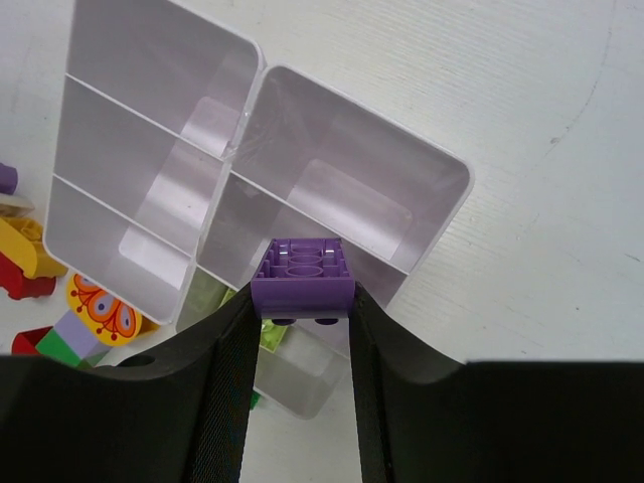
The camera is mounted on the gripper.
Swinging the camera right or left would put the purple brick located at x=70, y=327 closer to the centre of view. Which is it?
Left.
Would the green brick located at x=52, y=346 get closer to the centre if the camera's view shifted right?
No.
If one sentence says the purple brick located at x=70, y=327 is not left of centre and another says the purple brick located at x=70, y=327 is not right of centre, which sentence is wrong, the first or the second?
The first.
